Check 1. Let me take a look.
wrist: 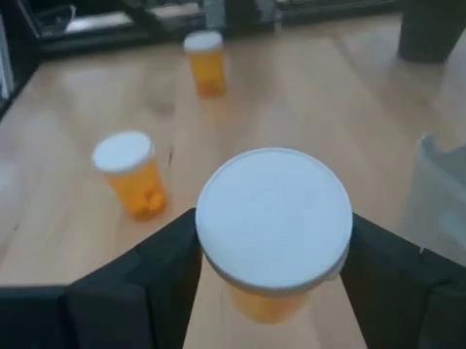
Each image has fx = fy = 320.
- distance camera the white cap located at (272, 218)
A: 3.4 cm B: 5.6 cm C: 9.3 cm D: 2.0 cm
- C
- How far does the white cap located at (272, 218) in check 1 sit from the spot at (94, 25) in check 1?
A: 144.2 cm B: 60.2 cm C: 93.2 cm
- B
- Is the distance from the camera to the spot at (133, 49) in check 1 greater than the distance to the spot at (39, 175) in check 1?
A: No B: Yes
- B
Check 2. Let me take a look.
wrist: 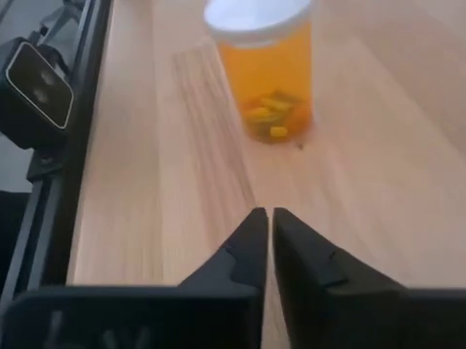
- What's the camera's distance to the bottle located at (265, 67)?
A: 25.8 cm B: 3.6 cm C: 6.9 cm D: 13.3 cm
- D
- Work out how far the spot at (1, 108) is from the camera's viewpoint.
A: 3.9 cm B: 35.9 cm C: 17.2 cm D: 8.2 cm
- C
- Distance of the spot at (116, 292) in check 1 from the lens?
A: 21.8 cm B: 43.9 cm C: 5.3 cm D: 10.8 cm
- C
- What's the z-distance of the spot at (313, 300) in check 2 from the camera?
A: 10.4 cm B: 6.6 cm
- B
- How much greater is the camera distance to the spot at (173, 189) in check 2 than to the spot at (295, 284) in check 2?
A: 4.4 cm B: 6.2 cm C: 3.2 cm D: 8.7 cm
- D
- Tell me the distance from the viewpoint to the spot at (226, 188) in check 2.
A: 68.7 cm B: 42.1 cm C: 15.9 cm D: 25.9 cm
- C
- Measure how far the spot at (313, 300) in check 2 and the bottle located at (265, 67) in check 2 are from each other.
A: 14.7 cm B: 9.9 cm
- B
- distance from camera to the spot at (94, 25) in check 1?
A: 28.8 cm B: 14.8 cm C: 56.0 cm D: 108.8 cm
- C
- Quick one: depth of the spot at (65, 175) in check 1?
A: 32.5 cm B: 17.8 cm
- A
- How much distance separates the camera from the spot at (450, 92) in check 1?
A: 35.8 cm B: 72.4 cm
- A
